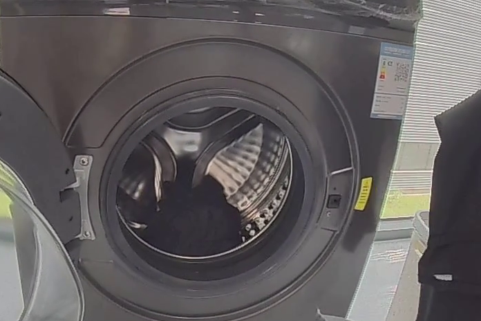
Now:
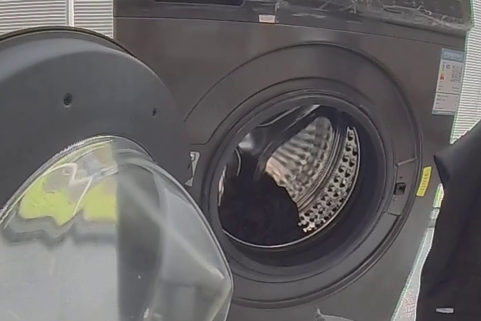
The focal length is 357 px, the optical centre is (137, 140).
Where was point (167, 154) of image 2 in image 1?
[23, 158]
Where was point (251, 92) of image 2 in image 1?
[146, 92]
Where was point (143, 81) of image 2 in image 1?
out of view
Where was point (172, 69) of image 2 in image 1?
[57, 69]
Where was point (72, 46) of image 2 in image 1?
out of view
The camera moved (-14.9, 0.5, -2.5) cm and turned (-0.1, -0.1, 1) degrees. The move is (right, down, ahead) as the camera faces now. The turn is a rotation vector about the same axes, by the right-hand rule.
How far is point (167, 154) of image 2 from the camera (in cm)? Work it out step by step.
In image 1: (23, 158)
Lens distortion: small
With the camera's turn undone = (23, 158) rotated by (0.1, 0.1, -1) degrees = (24, 159)
Shift in x = 24 - 167 = -143 px
Pixels from centre = 24 - 137 = -113 px
Depth = (focal length * move right - pixels from centre * move ahead) / shift = (357 * (-14.9) - (-113) * (-2.5)) / (-143) = (-5319.3 - 282.5) / (-143) = -5601.8 / (-143) = 39.2 cm
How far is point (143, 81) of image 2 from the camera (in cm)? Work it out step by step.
In image 1: out of view, so can't triangulate
Depth by eye ≈ 32.6 cm
